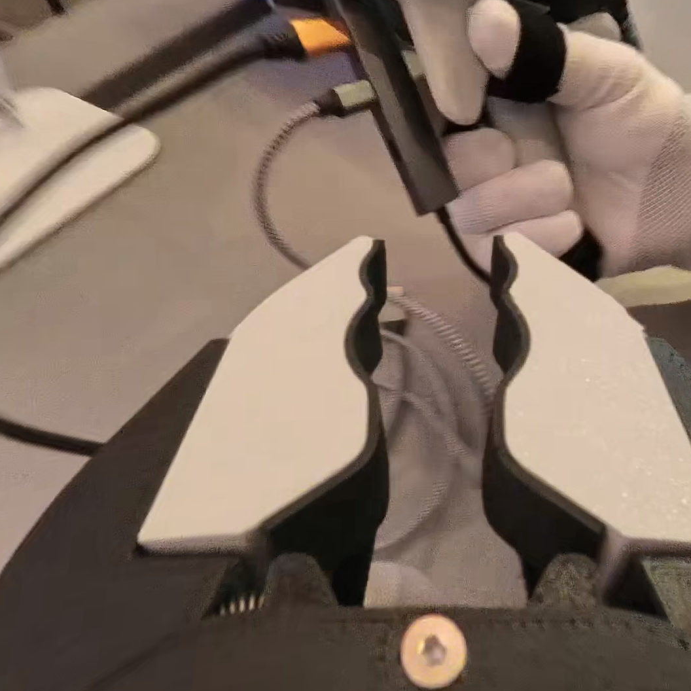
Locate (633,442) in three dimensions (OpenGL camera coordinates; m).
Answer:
(0.041, -0.013, -0.070)

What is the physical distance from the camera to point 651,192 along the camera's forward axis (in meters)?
0.197

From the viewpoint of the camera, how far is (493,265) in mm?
113

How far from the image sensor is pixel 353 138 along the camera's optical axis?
398 mm

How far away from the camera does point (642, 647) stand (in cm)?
4.8

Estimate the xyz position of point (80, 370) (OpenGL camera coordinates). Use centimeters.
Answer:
(-14.0, -0.9, -32.5)

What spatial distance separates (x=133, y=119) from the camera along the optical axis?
17.69 inches

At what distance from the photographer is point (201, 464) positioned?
0.254 ft

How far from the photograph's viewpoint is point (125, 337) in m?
0.332

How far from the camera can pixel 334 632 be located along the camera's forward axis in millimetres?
55

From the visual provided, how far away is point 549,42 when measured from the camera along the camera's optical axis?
0.540 feet

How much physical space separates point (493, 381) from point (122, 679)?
0.800 ft

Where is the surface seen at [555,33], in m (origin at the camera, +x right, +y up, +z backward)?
(0.074, 0.111, -0.164)
